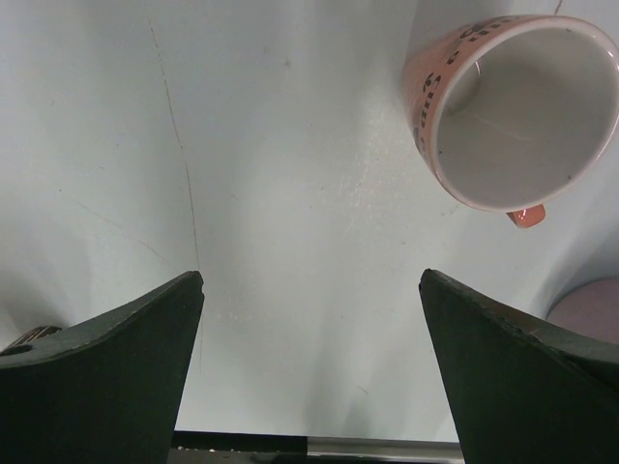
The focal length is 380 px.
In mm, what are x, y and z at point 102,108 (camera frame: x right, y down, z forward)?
(-116, -67, 213)

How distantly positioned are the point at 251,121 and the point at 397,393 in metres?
0.283

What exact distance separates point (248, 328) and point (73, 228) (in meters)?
0.144

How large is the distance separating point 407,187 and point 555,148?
0.097m

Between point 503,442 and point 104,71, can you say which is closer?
point 503,442

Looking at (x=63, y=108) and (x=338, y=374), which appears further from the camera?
(x=338, y=374)

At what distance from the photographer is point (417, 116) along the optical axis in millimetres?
148

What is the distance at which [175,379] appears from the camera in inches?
4.74

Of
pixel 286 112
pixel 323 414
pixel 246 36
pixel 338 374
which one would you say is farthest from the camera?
pixel 323 414

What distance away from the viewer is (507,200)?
0.151 meters

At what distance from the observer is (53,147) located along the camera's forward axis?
224 mm

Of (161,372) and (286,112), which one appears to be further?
(286,112)

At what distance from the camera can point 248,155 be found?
22.9cm

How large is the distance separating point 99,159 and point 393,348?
0.858 feet

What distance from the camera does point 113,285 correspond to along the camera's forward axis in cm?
27.8

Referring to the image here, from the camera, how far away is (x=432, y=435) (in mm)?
395

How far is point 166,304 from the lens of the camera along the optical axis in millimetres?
115

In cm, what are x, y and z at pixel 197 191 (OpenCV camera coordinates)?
(-7.0, -2.3, 24.1)

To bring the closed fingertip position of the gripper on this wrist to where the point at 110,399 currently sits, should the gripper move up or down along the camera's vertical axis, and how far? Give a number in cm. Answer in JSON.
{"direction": "down", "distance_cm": 2.1}

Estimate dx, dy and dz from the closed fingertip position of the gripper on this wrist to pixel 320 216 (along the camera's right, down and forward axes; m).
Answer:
(0.009, -0.025, 0.102)

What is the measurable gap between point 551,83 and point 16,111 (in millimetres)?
269

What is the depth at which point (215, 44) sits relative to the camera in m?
0.198

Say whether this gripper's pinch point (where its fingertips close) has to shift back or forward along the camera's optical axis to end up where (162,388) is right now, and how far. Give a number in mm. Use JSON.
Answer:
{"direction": "back", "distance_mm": 39}

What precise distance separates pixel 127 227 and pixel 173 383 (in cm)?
16.3

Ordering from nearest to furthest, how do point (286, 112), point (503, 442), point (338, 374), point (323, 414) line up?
point (503, 442)
point (286, 112)
point (338, 374)
point (323, 414)

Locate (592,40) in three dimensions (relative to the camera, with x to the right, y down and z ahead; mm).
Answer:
(91, -60, 121)

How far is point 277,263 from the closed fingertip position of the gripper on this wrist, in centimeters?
12.4
